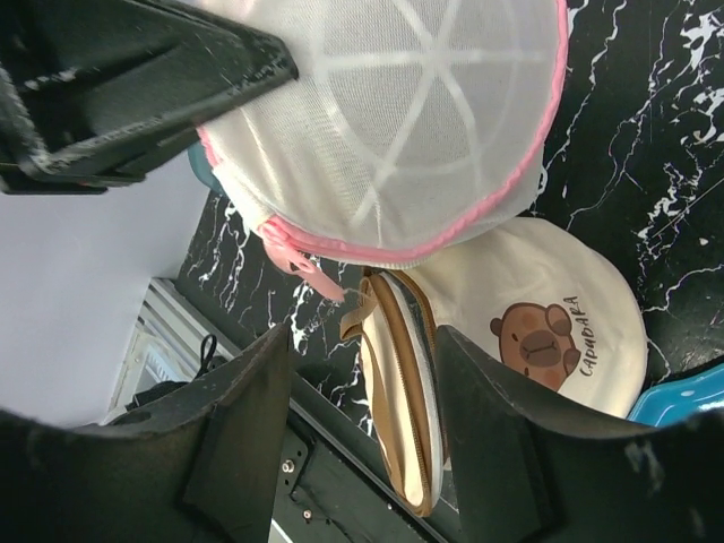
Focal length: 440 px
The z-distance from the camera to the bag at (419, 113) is 0.159 m.
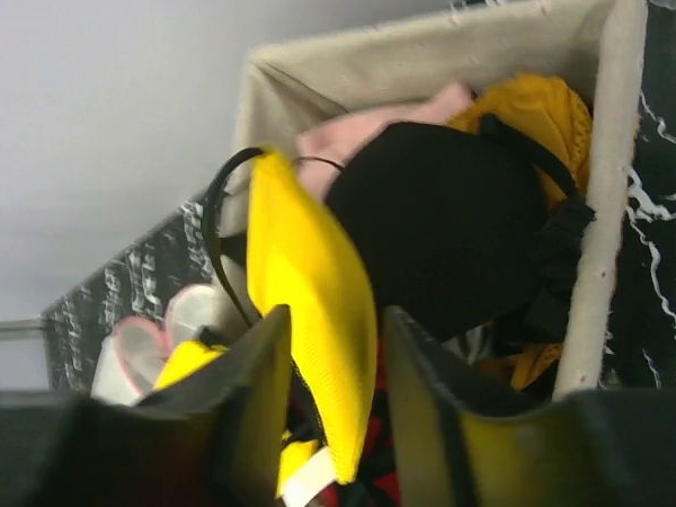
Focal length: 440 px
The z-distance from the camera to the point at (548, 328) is 0.205 m.
